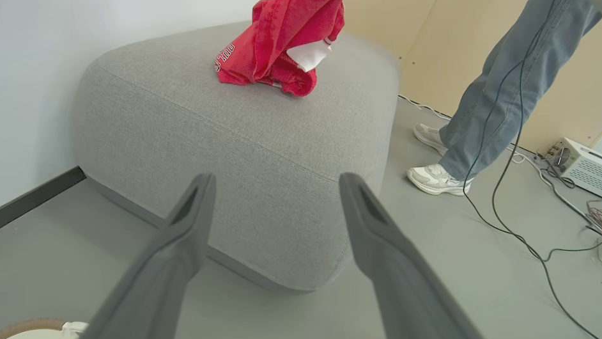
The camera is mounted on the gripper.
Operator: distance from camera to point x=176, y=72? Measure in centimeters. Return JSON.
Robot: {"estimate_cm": 48.3}
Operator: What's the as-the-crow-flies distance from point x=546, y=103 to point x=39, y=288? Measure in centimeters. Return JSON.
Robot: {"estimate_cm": 201.7}
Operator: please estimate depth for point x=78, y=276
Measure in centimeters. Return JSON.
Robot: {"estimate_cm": 51.9}
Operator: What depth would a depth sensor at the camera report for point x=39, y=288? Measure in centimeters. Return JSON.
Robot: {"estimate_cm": 48.2}
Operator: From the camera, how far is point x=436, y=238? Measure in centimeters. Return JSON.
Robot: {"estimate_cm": 92.5}
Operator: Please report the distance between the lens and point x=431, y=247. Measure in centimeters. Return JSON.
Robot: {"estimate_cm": 88.5}
